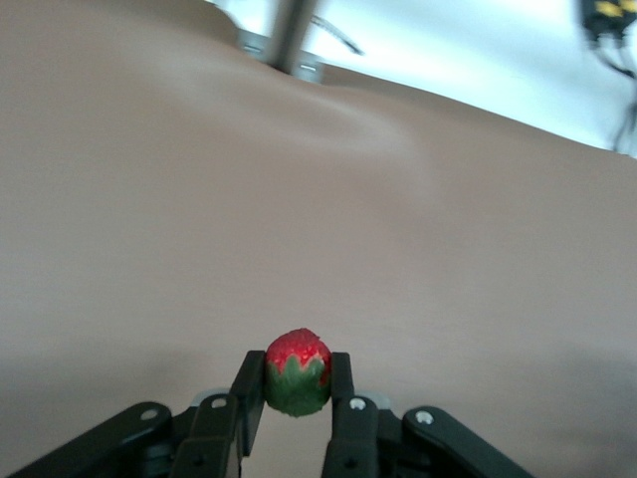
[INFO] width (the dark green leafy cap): 2.5 centimeters
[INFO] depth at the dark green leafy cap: 13.9 centimeters
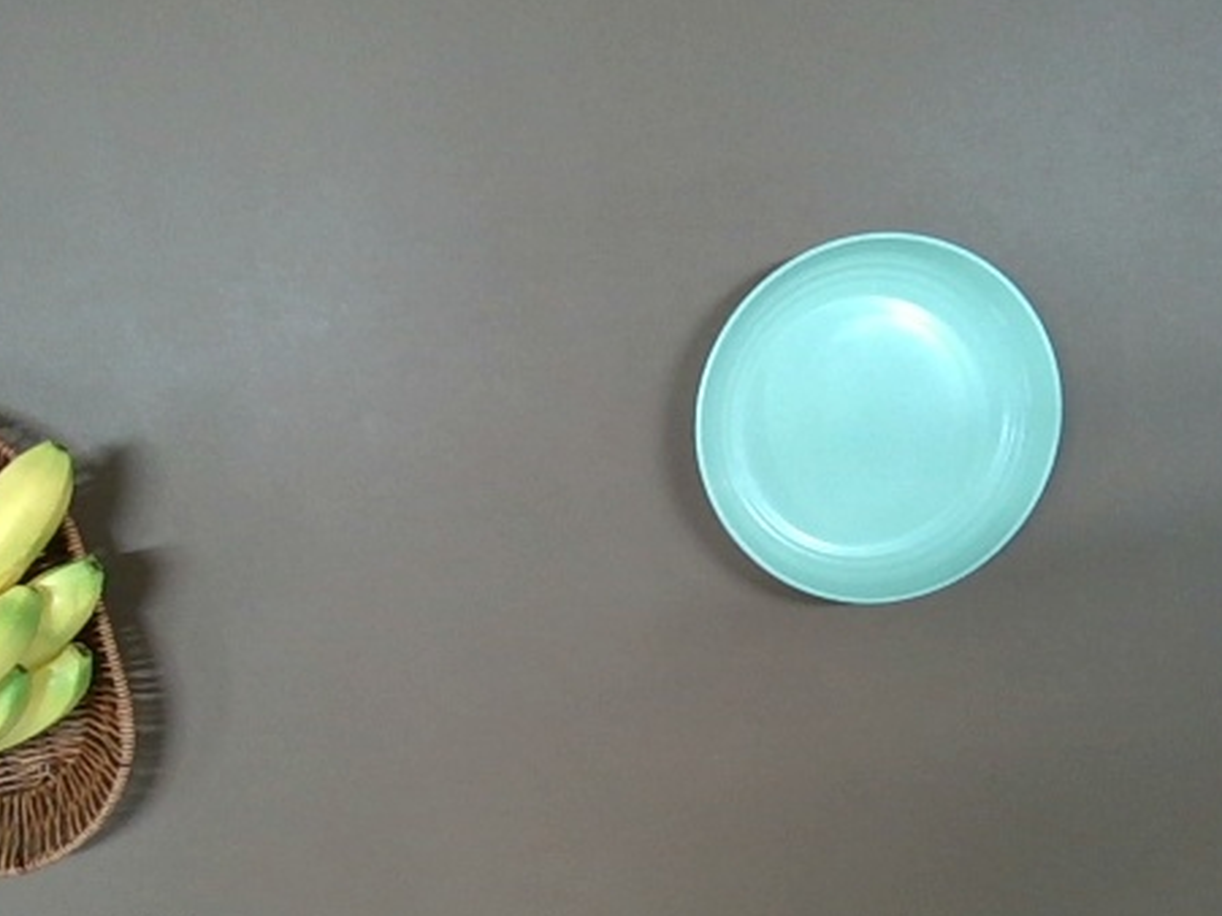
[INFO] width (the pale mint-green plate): 20.2 centimeters
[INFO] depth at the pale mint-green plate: 58.8 centimeters
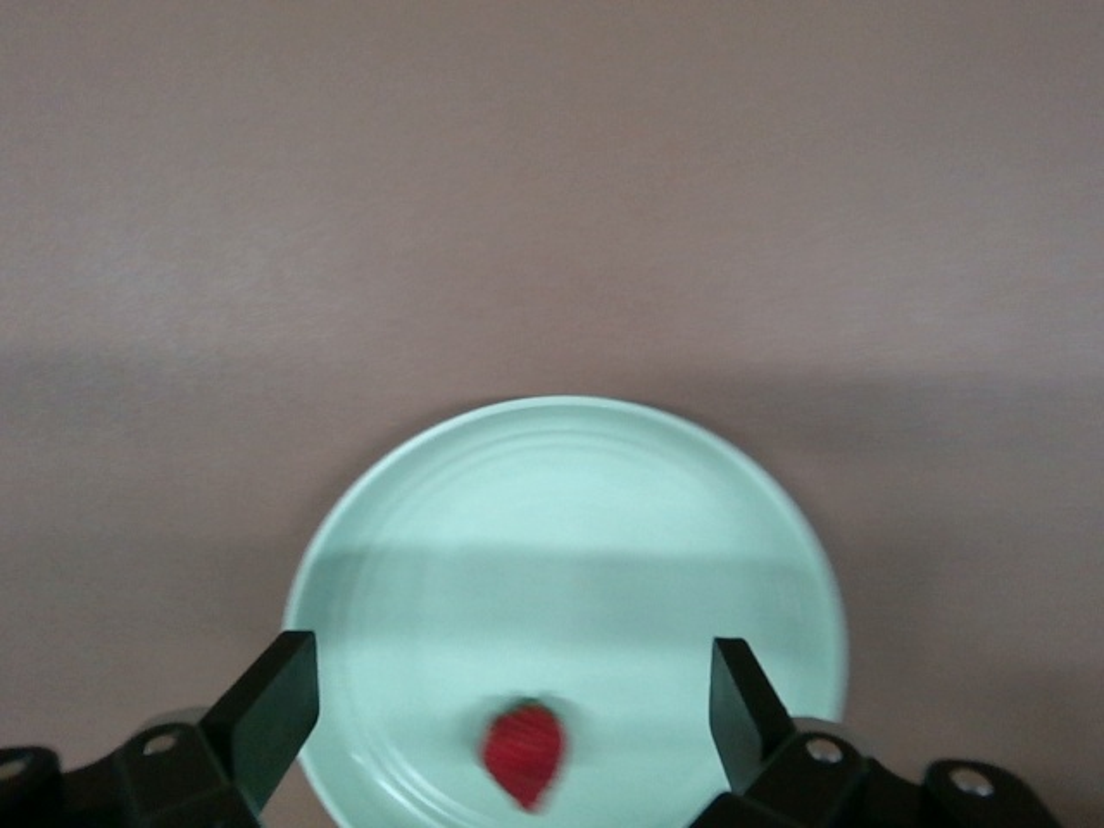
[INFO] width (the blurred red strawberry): 2.9 centimeters
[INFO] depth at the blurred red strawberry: 23.7 centimeters
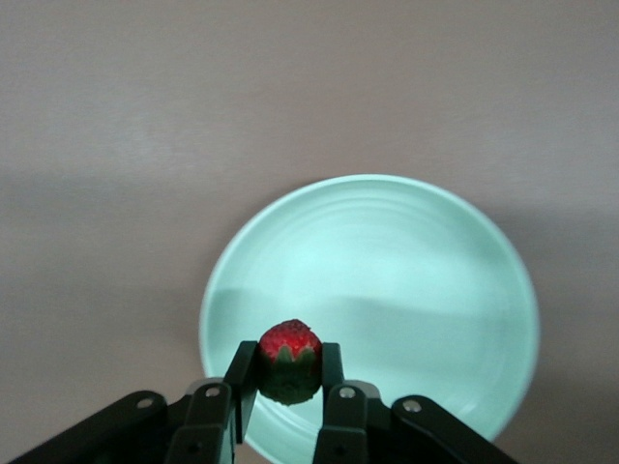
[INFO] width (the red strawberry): 2.5 centimeters
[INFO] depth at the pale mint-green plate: 23.8 centimeters
